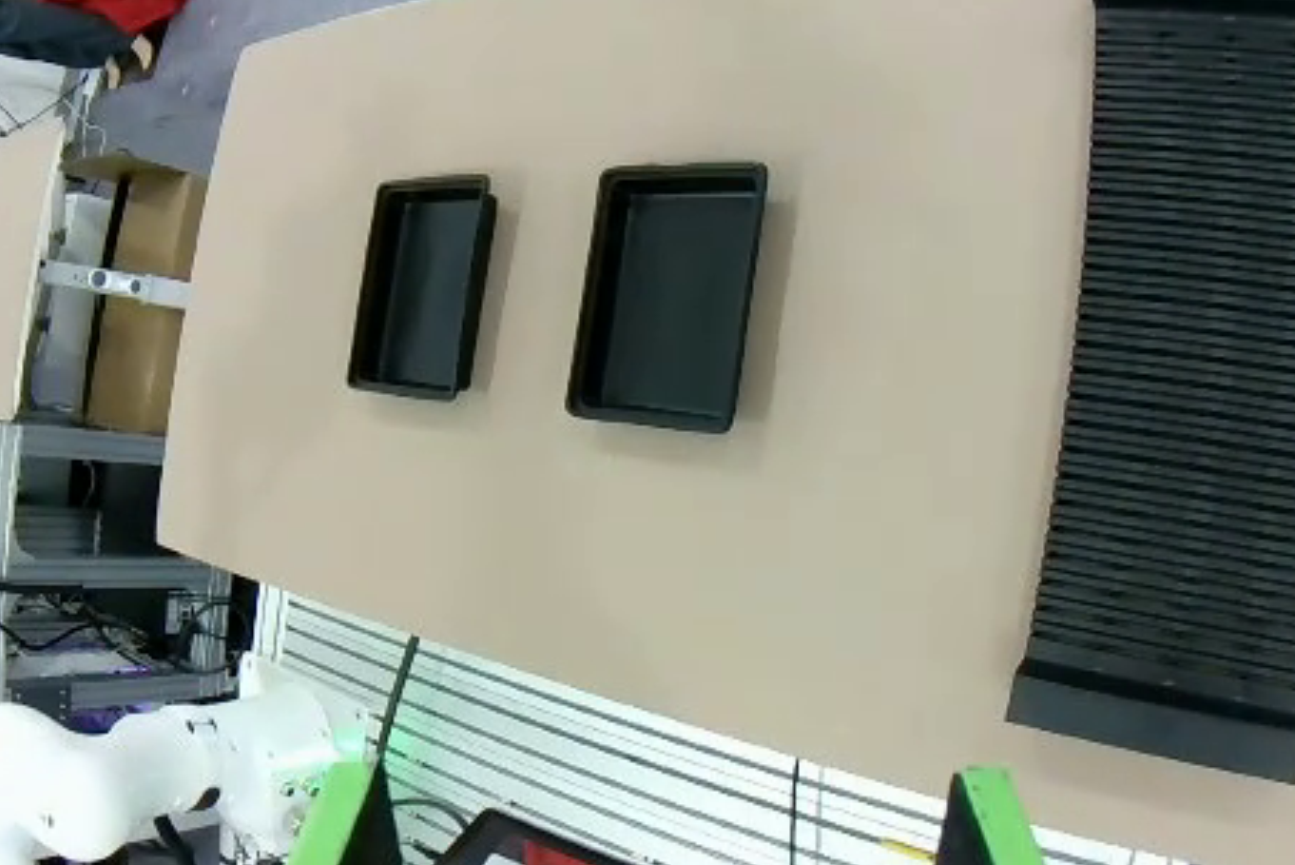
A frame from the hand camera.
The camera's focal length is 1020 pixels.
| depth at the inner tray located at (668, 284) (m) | 0.745 |
